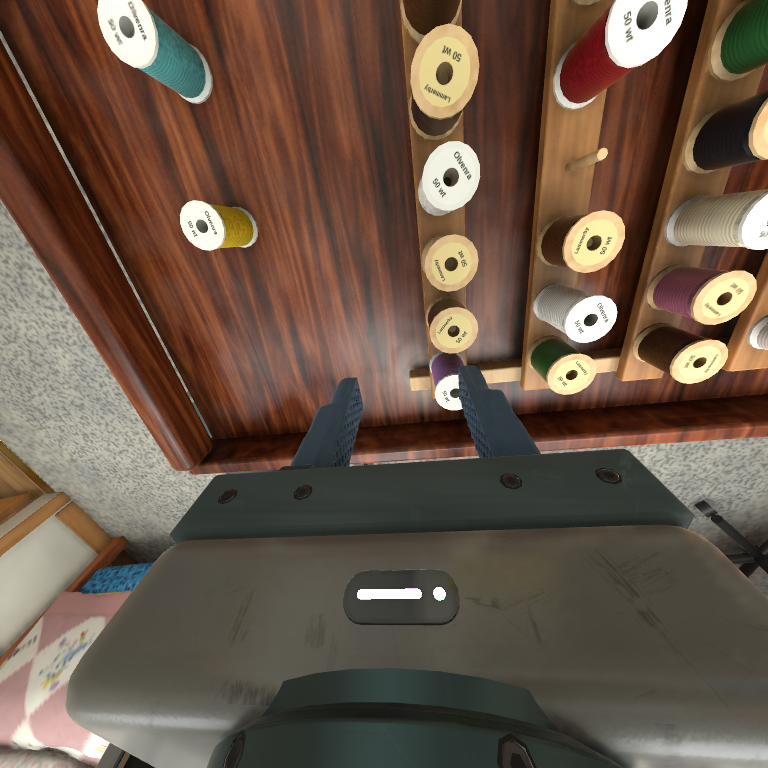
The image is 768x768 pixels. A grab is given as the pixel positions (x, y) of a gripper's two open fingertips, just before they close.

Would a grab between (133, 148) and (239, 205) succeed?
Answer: No

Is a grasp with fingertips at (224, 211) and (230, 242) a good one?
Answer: No

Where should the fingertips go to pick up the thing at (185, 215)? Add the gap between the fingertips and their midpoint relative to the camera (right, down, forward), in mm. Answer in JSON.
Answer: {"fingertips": [[219, 185], [234, 264]], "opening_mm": 52, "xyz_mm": [-117, -117, 214]}

